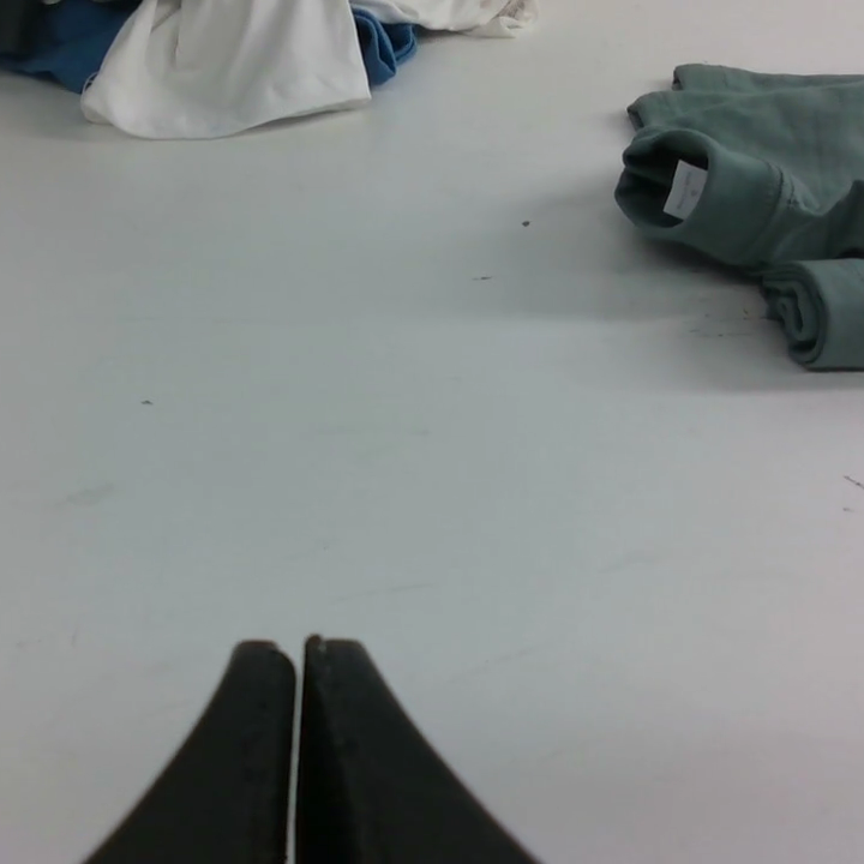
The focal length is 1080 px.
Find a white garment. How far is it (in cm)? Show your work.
Location: (219, 67)
Endpoints: (101, 69), (364, 69)
Size in pixels = 364 − 101 = 263 px
Actual size ≈ 13.0 cm
Distance = focal length × actual size ÷ size in pixels = 1080 × 13.0 ÷ 263 = 53.4 cm
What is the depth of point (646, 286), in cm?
41.0
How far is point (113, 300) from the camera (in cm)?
42.3
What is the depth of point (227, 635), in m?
0.291
